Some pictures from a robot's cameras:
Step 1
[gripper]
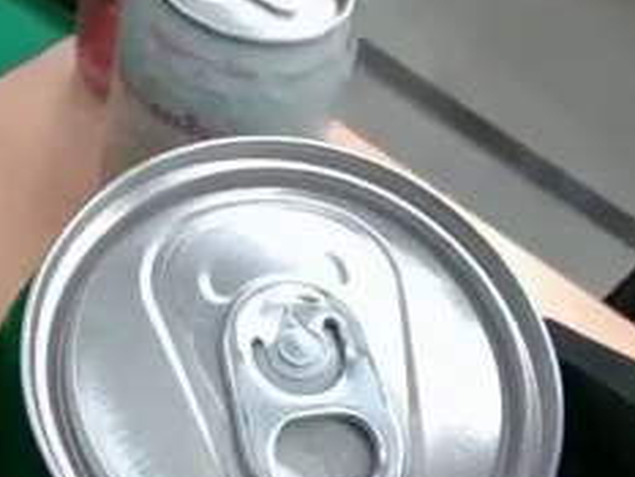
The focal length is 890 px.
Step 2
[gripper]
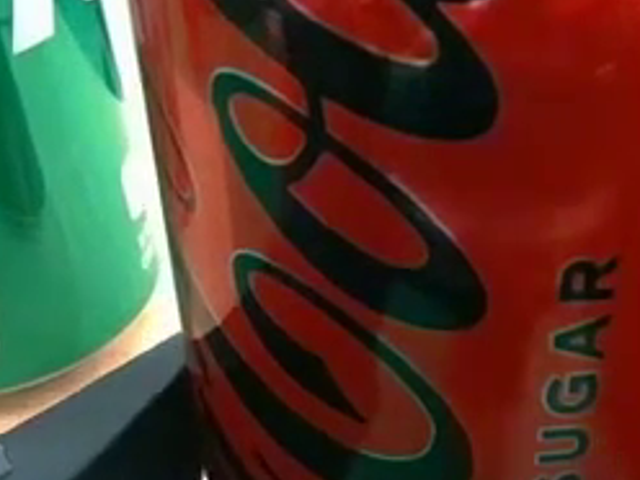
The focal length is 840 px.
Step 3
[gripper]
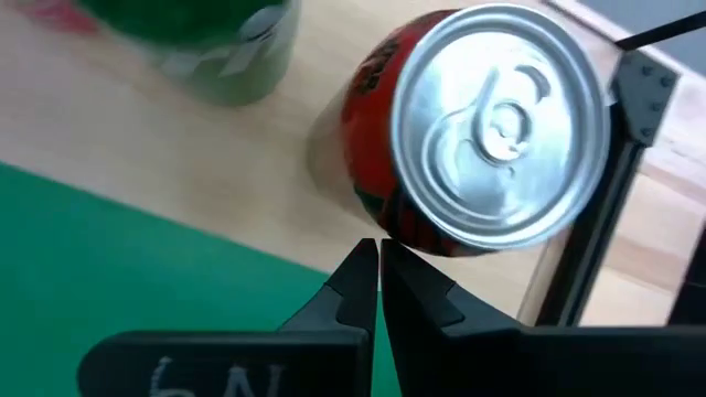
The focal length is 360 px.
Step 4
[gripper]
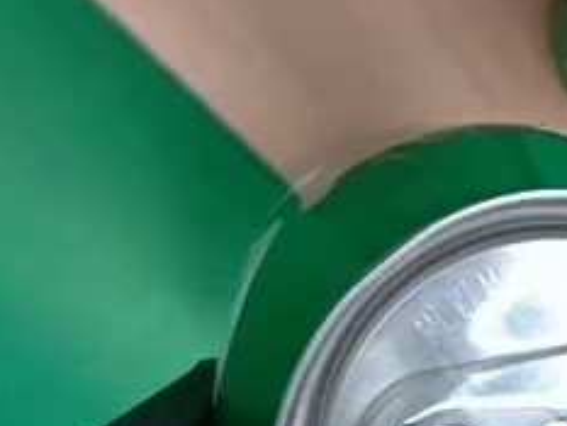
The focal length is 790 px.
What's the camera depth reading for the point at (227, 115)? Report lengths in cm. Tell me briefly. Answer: 21.4 cm or so.
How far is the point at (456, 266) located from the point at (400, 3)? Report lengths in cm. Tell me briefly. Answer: That's roughly 15.5 cm.
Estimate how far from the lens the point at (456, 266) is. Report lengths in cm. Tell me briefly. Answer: The point at (456, 266) sits about 6.9 cm away.
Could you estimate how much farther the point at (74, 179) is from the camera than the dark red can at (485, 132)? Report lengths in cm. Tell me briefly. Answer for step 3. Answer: 8.5 cm more distance.
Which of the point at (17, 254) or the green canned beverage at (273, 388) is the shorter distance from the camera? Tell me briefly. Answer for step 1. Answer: The closer one is the green canned beverage at (273, 388).
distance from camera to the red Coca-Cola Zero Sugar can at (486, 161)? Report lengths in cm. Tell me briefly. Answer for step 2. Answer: The red Coca-Cola Zero Sugar can at (486, 161) sits about 5.5 cm away.
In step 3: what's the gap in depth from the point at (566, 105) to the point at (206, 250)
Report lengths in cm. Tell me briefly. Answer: 9.8 cm farther.
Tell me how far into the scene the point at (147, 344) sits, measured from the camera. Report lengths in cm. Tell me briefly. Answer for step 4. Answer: Looks like 26.1 cm.
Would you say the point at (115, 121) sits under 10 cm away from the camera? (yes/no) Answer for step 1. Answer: No
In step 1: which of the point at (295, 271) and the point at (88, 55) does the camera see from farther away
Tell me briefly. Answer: The point at (88, 55) is the farther one.
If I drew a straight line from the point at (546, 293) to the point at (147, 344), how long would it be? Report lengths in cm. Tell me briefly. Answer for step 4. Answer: About 20.6 cm apart.
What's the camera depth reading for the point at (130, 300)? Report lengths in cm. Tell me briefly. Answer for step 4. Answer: It's about 26.1 cm away.
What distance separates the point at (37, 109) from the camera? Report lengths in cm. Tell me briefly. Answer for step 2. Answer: Its depth is about 14.1 cm.
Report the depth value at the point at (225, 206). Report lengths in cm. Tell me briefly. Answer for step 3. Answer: It's about 18.7 cm away.
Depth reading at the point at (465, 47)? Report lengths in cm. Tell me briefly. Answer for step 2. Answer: About 5.2 cm from the camera.
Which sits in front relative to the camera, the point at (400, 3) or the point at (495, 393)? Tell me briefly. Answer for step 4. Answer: The point at (495, 393) is closer.
